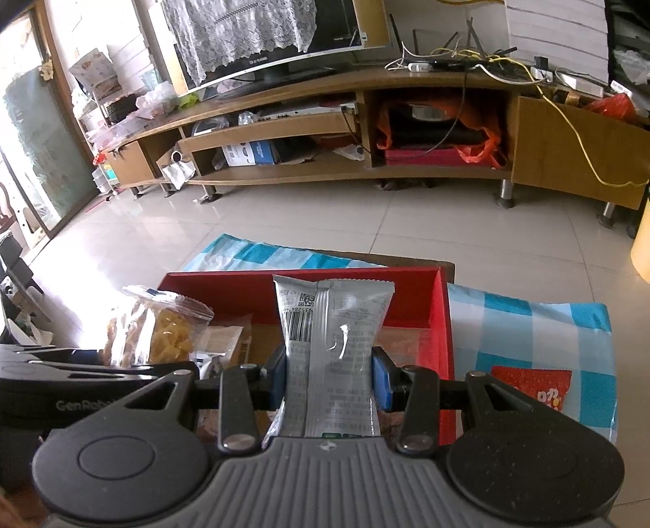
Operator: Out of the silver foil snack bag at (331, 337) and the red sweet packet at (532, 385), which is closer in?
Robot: The silver foil snack bag.
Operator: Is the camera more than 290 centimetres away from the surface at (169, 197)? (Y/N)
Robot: N.
